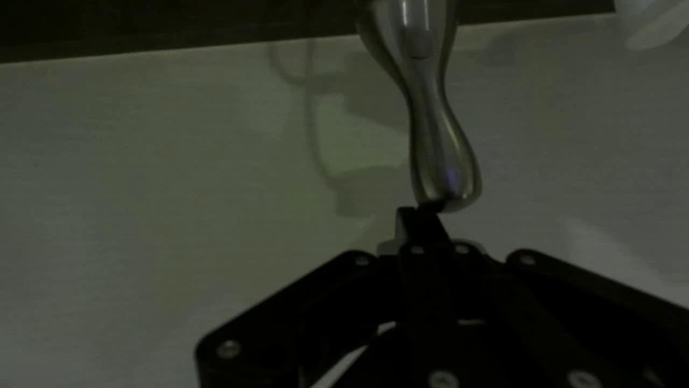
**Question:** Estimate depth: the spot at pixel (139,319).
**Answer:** Roughly 30.2 cm.

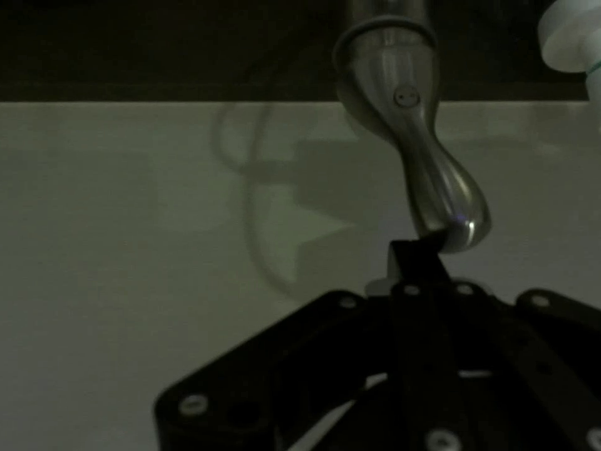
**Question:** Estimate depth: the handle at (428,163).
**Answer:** Roughly 15.9 cm.

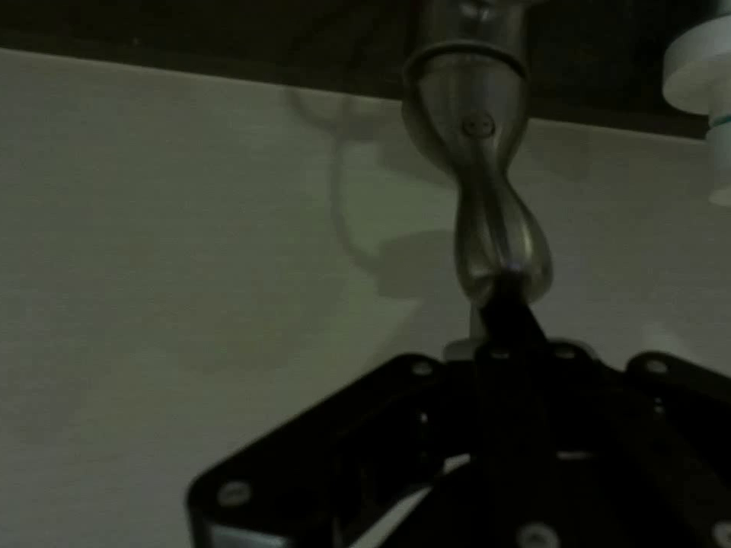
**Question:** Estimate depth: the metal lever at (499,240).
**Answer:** Roughly 15.9 cm.

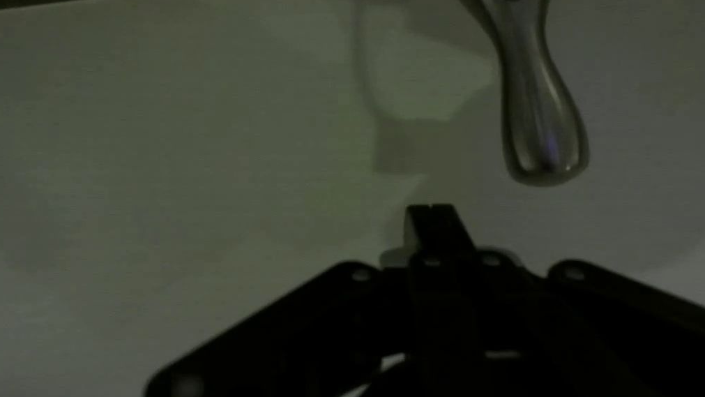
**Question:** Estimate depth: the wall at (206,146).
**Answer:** Roughly 33.5 cm.

